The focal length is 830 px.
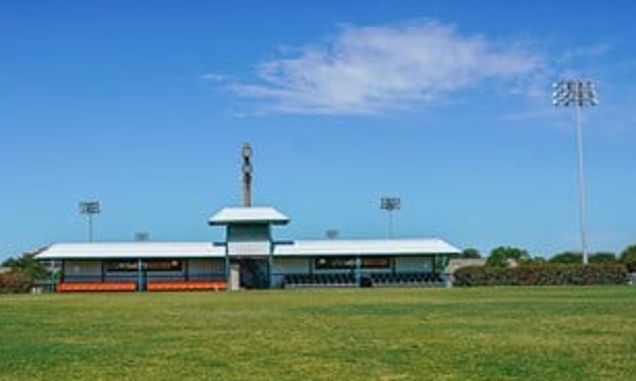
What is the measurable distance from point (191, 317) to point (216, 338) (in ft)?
21.8

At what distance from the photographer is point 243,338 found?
13.3 m

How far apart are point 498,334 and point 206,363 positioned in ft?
19.4

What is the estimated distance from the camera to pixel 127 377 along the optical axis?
8328mm

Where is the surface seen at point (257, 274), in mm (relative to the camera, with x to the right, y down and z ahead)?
(-4496, 6275, 61476)

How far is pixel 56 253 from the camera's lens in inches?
2376

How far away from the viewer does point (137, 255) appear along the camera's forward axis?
200 feet

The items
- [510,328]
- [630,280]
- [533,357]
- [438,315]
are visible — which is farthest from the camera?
[630,280]

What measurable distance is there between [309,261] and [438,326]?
47709 millimetres

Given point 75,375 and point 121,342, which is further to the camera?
point 121,342

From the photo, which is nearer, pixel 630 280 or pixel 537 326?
pixel 537 326

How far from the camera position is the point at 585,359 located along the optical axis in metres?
9.93

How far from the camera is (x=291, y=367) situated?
30.5 ft

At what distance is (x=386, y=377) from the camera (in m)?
8.40

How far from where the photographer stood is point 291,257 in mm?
63451

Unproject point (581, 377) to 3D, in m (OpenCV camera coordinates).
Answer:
(2.57, 1.85, 8.35)

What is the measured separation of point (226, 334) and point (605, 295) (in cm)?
2260

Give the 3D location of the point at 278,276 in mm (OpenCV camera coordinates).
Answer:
(-3009, 6540, 62636)

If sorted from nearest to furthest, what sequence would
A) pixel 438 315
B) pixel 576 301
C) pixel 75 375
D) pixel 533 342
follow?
pixel 75 375
pixel 533 342
pixel 438 315
pixel 576 301

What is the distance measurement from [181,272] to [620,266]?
31331 mm

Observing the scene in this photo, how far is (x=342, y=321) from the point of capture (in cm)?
1758

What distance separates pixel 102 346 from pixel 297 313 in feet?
32.9

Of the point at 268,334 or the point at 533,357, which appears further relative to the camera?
the point at 268,334
